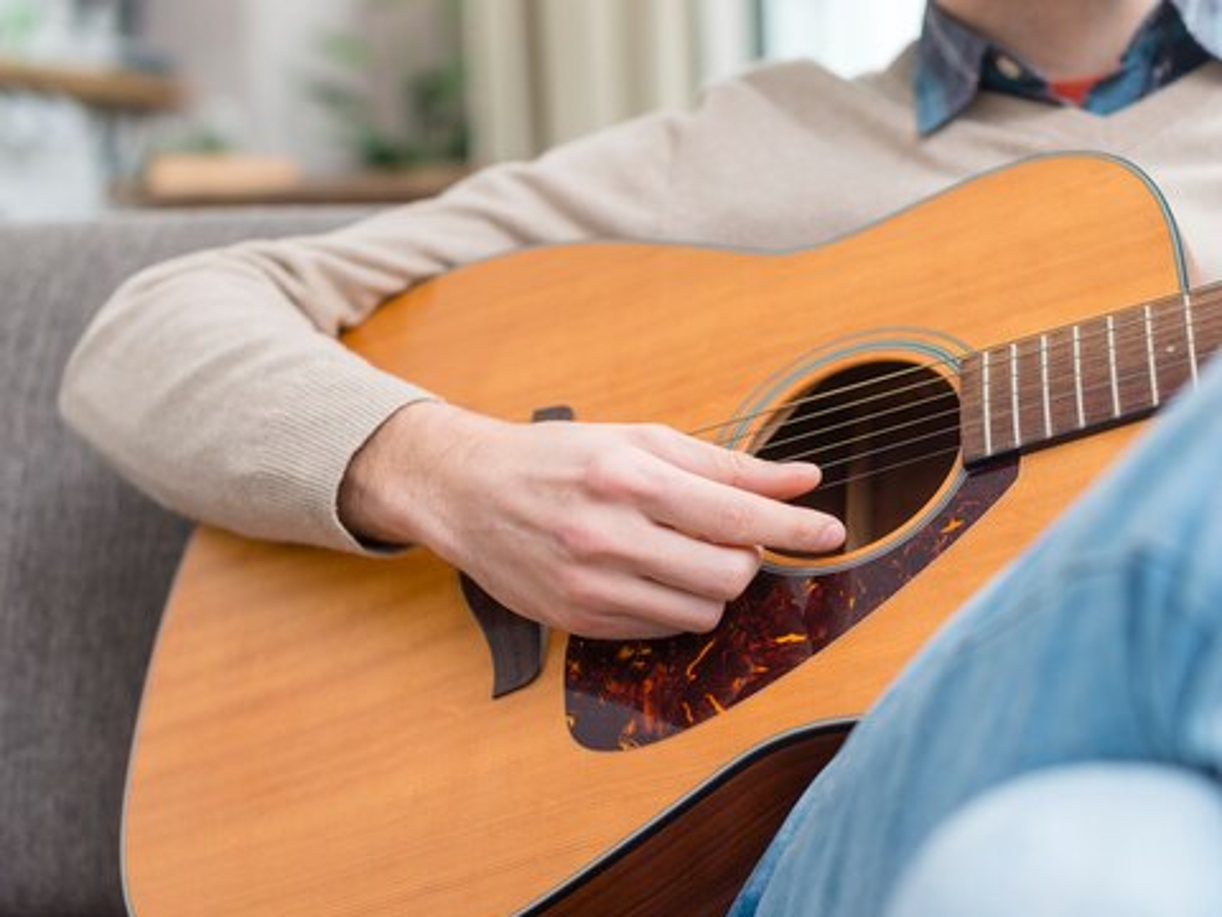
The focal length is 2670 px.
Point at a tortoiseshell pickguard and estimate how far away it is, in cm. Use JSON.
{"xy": [749, 635], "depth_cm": 109.9}
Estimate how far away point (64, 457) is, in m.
1.44
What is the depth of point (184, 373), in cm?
130.6
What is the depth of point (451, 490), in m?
1.19
